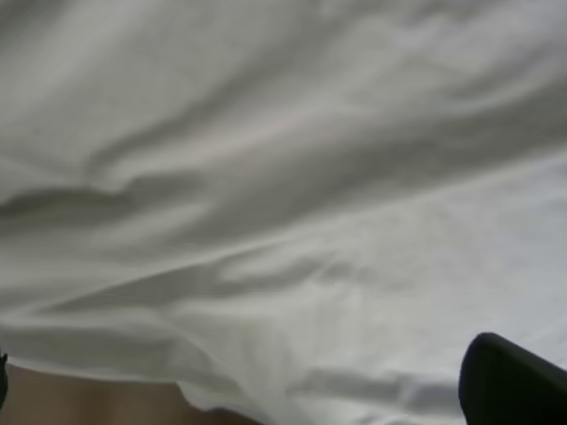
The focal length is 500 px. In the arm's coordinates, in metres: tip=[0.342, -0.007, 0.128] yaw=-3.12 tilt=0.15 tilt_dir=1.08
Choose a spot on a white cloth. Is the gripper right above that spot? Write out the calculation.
White cloth: pixel (242, 144)
Going straight down, the gripper lands at: (258, 84)
Error right in the image ≈ -0.007 m
Error up in the image ≈ -0.028 m
Image right, in the arm's axes = (cos(yaw), sin(yaw)) = (cos(-3.12), sin(-3.12)) = (-1.000, -0.022)
Image up, in the arm's axes = (-sin(yaw), cos(yaw)) = (0.022, -1.000)
Move = error right × image right + error up × image up = -0.007 × (-1.000, -0.022) + (-0.028) × (0.022, -1.000) = (0.006, 0.028) m
Target = tip + move = (0.342, -0.007) + (0.006, 0.028) = (0.348, 0.021) m
Length of the move = √(0.006² + 0.028²) = 0.029 m
Lined up (within 0.02 m)? 0.029 ≥ 0.02, so no
